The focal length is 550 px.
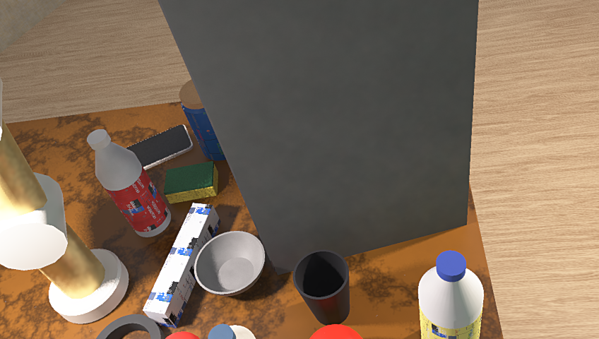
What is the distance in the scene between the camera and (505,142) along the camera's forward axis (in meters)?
1.768

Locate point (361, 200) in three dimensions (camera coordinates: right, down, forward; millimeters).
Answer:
(82, 41, 734)

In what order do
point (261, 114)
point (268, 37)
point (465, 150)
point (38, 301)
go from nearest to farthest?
point (268, 37) < point (261, 114) < point (465, 150) < point (38, 301)

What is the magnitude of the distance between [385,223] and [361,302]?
115mm

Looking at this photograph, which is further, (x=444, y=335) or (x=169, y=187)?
(x=169, y=187)

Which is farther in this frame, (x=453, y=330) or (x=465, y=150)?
(x=465, y=150)

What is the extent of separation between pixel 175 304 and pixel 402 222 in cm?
34.7

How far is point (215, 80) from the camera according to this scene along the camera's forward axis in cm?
55.4

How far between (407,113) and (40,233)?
0.477m

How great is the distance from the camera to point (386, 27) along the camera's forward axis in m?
0.546

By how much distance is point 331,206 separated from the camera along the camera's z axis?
0.732 meters

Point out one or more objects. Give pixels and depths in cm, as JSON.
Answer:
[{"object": "phone", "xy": [162, 146], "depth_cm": 105.6}, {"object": "bottle", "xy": [128, 186], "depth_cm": 83.4}, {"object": "bowl", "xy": [229, 263], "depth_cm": 85.2}]

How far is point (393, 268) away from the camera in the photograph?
79.7 cm

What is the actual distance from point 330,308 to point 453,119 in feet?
0.923

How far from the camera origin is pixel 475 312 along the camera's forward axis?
589 mm

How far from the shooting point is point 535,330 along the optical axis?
4.448ft

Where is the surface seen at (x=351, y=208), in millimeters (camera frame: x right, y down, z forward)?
(70, 53, 743)

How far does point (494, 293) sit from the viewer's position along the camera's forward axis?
4.723 ft
